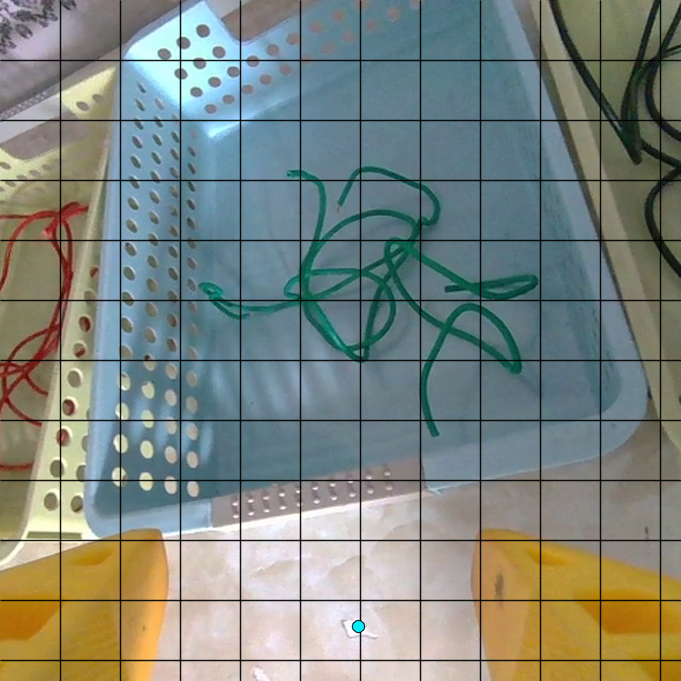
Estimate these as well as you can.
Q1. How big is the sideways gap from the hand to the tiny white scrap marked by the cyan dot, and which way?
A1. 1.8 cm right

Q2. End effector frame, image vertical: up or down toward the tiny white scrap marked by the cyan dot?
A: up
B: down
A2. B

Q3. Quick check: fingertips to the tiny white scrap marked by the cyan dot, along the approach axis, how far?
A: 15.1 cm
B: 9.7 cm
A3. B

